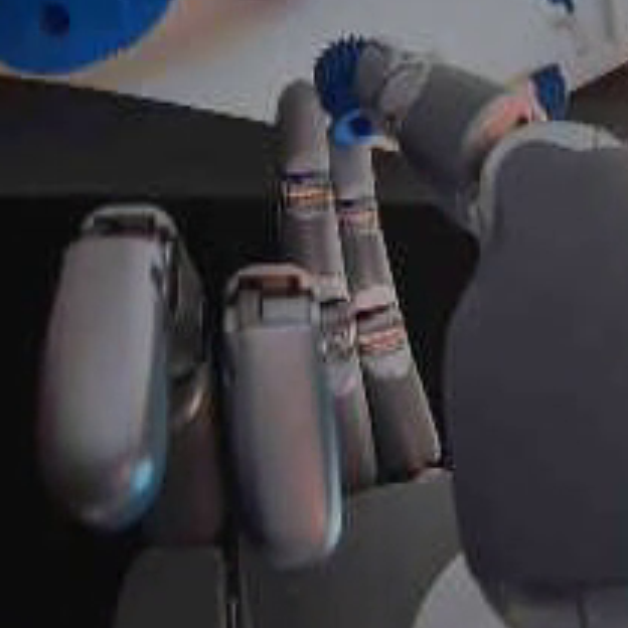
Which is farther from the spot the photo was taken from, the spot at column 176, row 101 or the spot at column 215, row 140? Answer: The spot at column 215, row 140
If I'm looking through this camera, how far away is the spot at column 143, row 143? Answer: 18.9 cm
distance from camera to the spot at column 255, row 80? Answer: 16.1 cm
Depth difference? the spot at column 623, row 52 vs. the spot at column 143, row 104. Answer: 3.5 cm
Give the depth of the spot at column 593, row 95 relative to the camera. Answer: 26.0 cm
